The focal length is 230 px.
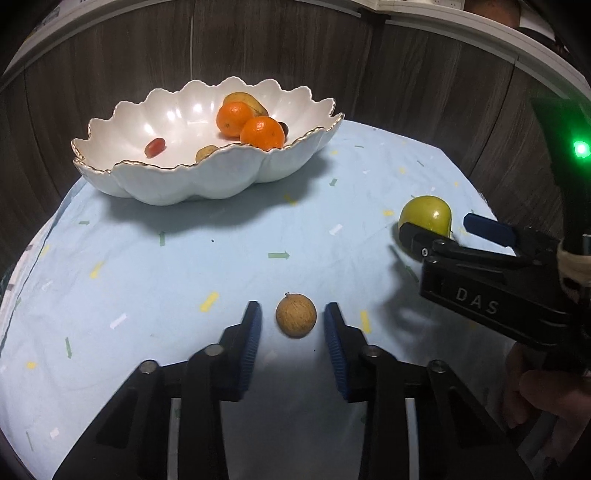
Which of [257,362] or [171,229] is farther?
[171,229]

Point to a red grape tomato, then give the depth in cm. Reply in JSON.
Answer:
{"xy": [155, 147], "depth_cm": 20.6}

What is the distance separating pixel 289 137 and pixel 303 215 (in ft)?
0.413

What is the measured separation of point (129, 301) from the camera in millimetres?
116

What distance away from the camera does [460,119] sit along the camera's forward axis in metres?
0.297

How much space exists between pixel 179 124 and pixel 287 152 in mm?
229

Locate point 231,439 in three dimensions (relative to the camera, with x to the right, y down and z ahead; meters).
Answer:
(-0.029, 0.091, 0.078)

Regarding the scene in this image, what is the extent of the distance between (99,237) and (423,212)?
0.261m

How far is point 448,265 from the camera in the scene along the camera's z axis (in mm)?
85

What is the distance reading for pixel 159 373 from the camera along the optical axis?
0.062 metres

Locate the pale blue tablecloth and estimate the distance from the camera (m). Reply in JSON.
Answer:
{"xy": [184, 266], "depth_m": 0.140}

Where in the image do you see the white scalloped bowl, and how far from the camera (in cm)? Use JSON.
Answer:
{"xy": [207, 173], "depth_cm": 11.9}

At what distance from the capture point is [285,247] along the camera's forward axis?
6.29 inches

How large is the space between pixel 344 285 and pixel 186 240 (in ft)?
0.378

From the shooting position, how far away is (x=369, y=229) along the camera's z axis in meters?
0.180

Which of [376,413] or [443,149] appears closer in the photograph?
[376,413]

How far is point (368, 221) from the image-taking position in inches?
7.35

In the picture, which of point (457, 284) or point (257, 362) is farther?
point (257, 362)

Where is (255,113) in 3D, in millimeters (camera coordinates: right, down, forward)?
(-48, -177, 251)

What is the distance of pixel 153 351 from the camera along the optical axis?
3.96 inches

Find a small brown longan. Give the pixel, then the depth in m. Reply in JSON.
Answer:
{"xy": [296, 315], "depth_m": 0.110}
